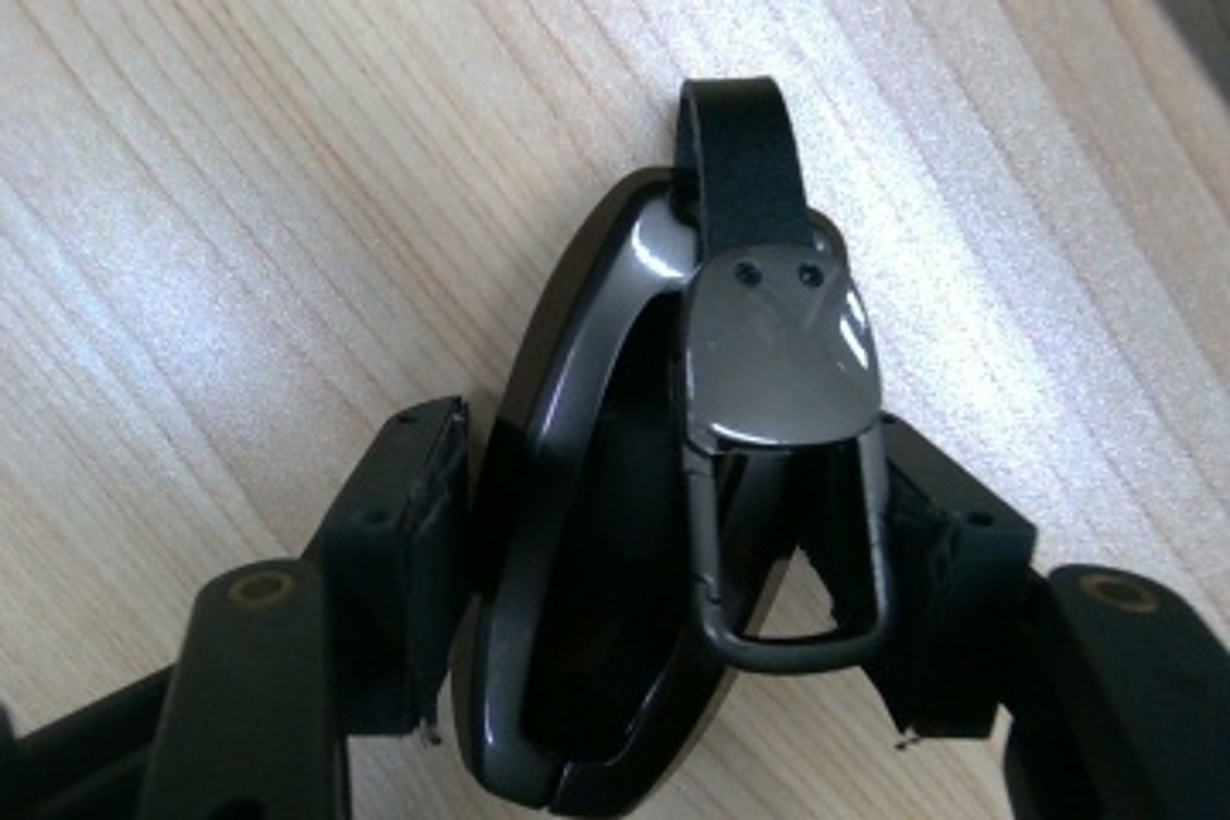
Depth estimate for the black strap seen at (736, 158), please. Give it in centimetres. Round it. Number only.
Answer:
7
